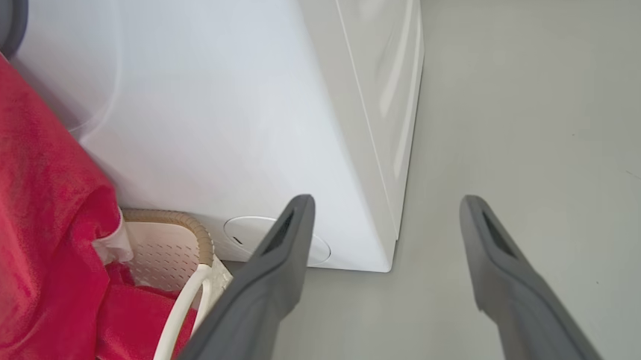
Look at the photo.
**Depth order question: does the surface at (125, 305) come after the surface at (506, 14) going away from the camera?
(A) No
(B) Yes**
(A) No

**Depth order question: does the surface at (499, 168) come after the surface at (121, 224) going away from the camera?
(A) Yes
(B) No**
(A) Yes

**Depth order question: does the surface at (255, 151) come after the surface at (597, 180) going away from the camera?
(A) Yes
(B) No**
(B) No

